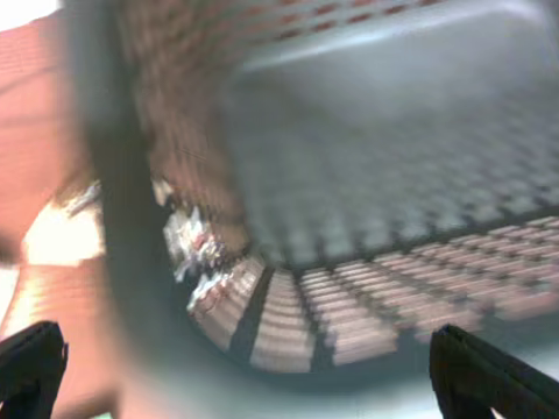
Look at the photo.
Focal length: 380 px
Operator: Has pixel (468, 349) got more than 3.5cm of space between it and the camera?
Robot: Yep.
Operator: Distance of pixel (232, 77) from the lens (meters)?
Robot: 0.379m.
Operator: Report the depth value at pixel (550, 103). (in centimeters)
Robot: 39.3cm.
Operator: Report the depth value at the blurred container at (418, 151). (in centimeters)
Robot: 38.6cm.
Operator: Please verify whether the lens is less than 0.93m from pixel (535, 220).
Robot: Yep.
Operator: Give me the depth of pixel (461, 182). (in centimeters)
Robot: 38.3cm.
